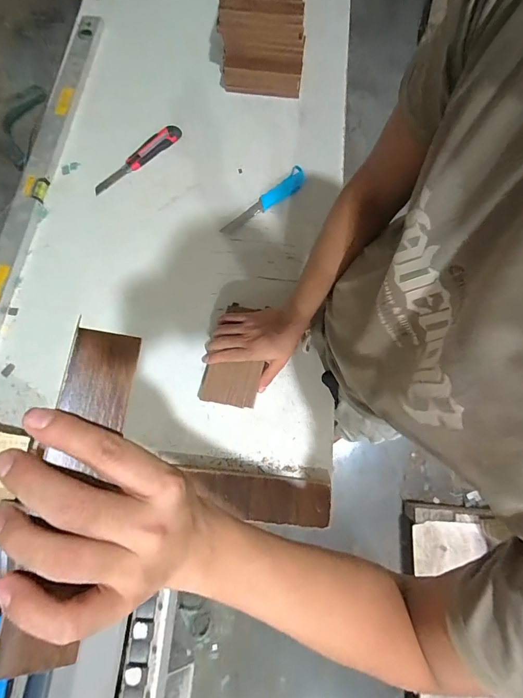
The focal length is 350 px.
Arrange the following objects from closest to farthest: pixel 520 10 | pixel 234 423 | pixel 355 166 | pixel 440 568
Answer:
pixel 520 10, pixel 234 423, pixel 440 568, pixel 355 166

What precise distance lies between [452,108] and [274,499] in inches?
22.86

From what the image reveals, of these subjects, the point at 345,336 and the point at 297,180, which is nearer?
the point at 345,336

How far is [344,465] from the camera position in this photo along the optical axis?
57.52 inches

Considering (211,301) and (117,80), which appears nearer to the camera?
(211,301)

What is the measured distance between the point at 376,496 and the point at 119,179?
1.366m

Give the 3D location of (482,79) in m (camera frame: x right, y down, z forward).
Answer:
(0.139, -0.170, 0.197)

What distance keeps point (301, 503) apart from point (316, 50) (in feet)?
2.822

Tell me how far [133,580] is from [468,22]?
395 mm

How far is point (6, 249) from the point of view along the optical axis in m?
0.685

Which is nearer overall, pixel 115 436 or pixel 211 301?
pixel 115 436

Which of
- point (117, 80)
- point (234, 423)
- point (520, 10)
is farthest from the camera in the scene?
point (117, 80)

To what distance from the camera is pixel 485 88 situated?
19.7 centimetres

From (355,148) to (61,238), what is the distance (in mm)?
1490

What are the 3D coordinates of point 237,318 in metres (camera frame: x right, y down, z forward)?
(-0.041, -0.059, 0.622)

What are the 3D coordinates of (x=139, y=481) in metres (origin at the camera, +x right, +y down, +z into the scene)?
(-0.069, 0.073, 0.215)

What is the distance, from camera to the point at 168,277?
2.286 feet

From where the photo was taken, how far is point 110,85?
80.1 cm

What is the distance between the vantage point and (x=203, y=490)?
608 mm

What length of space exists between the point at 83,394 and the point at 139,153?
68.7 cm

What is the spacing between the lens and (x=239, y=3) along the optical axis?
593 millimetres

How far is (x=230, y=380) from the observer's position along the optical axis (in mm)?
623

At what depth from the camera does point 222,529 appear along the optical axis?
29.3 cm
